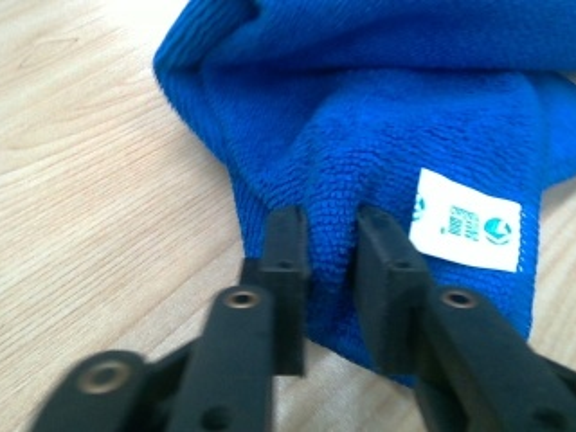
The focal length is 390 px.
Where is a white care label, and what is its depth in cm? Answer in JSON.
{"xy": [465, 225], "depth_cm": 9.1}
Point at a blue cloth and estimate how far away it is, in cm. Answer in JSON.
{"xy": [337, 94], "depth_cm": 11.9}
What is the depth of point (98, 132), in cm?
16.3
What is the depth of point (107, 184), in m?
0.148
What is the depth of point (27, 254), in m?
0.134
